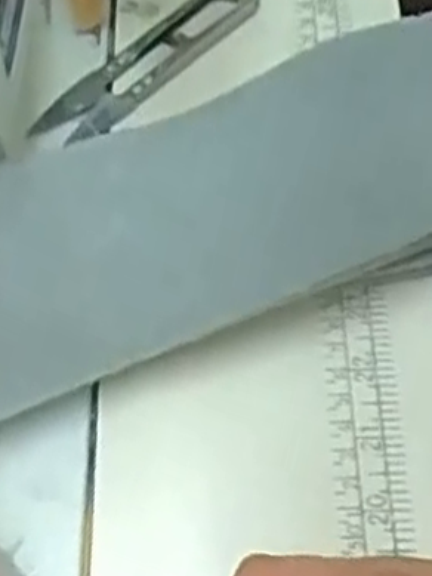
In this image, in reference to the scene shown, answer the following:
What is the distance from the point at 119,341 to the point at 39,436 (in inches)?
1.63

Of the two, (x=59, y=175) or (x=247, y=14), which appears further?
(x=247, y=14)

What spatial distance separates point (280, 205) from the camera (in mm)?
340

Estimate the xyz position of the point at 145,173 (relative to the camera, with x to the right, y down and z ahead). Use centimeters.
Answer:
(-2.3, -3.8, 33.7)

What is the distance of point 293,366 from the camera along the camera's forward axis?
34.2cm

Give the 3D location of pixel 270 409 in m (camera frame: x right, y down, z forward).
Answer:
(0.018, 0.040, 0.331)

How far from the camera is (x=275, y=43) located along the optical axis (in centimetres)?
43.1

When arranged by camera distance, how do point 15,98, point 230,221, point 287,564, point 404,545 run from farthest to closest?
point 15,98, point 230,221, point 404,545, point 287,564

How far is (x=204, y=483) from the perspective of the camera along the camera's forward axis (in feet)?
1.039

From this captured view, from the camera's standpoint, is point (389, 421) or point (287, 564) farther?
point (389, 421)

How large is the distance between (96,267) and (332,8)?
177 mm

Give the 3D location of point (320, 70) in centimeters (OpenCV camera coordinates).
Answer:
(3.5, -7.3, 34.6)

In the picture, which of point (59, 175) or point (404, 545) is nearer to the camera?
point (404, 545)

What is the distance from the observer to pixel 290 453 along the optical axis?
0.324 metres

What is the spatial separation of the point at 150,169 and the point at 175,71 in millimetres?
98

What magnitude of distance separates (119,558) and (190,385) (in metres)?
0.062

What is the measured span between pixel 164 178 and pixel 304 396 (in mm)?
86

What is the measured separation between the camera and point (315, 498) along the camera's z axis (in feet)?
1.039

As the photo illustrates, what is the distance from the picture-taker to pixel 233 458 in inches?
12.60

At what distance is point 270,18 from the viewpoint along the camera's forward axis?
43.8cm

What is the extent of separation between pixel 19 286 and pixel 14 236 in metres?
0.017

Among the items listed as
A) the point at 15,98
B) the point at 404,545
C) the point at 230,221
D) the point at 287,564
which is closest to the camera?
the point at 287,564

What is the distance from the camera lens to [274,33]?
43.5cm
